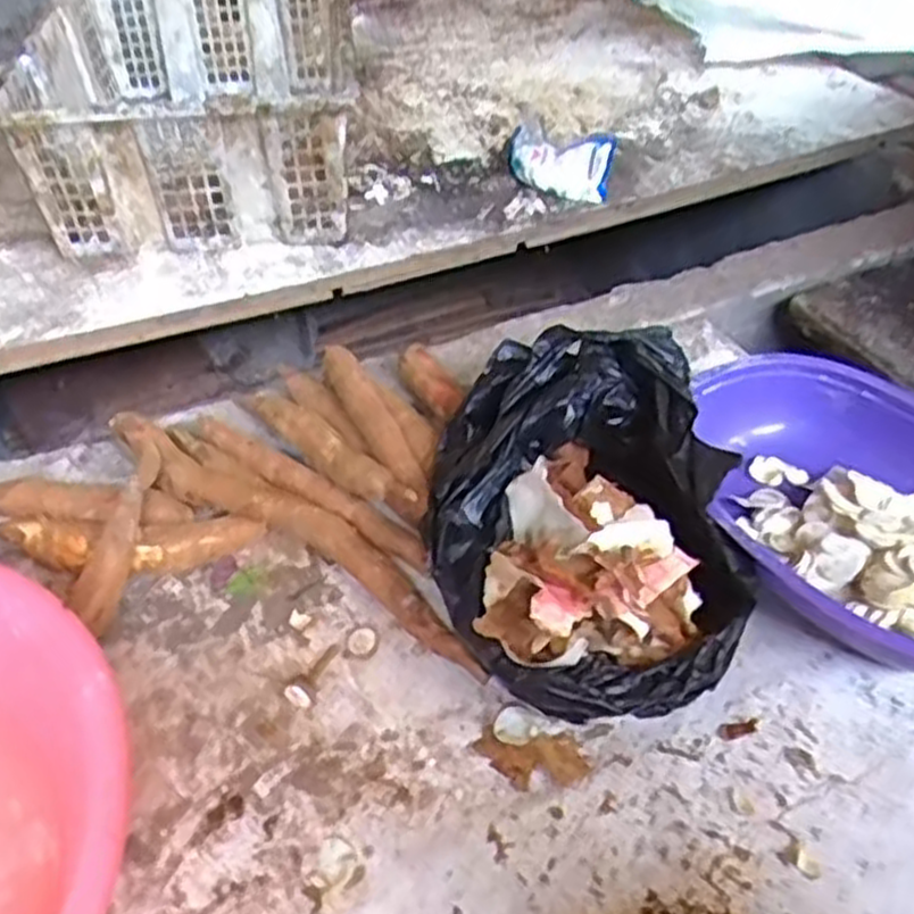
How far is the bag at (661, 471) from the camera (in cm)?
63.3
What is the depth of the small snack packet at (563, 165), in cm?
101.0
